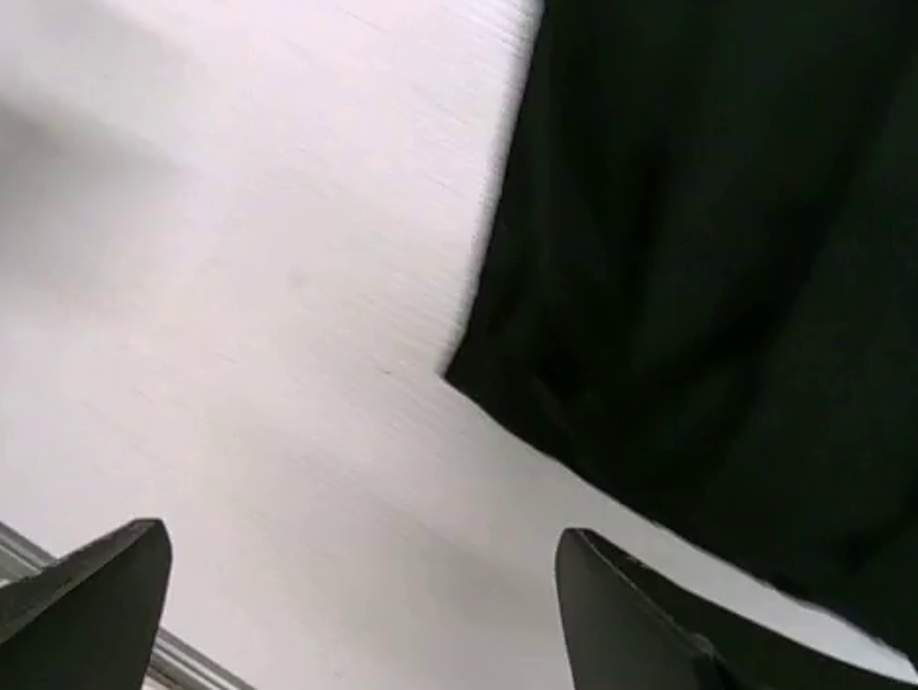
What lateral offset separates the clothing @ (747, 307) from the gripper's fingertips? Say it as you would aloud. right twelve centimetres
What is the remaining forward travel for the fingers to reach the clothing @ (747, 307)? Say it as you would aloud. eleven centimetres
